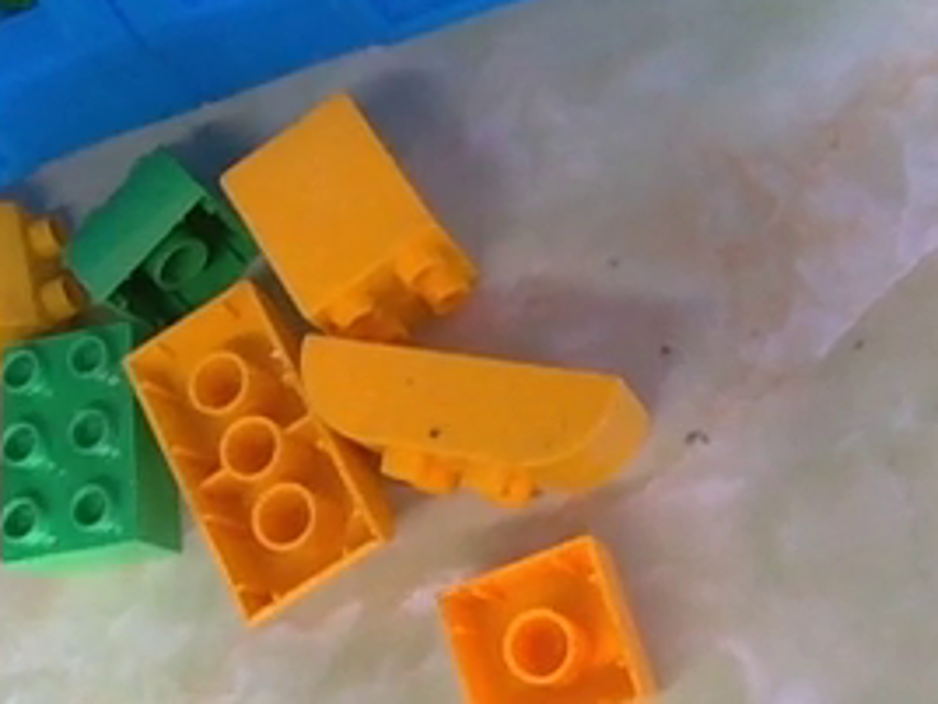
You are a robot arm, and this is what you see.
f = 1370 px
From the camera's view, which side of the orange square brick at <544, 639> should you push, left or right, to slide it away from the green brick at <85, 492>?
left
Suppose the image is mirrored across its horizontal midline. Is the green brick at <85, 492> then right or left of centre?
left
